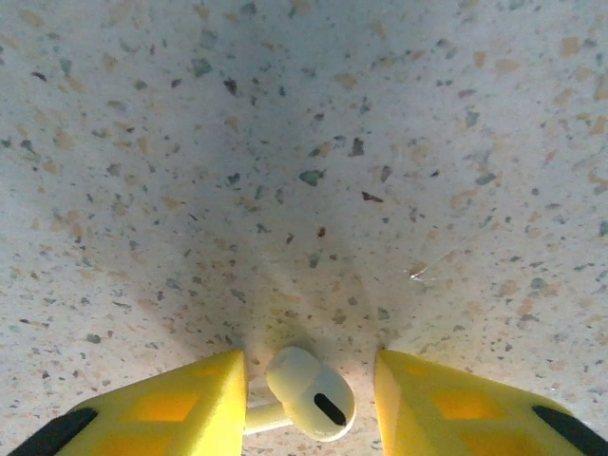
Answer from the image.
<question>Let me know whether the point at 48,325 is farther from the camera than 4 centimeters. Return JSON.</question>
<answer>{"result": true}</answer>
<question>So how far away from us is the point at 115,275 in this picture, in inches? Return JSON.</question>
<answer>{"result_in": 3.3}</answer>
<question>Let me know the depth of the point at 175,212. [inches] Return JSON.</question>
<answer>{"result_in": 3.0}</answer>
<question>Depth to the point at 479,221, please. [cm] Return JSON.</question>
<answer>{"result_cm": 7.2}</answer>
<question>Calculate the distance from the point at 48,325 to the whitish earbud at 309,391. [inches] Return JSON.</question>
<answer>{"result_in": 2.6}</answer>
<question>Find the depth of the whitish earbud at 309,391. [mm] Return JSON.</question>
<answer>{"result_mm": 86}</answer>
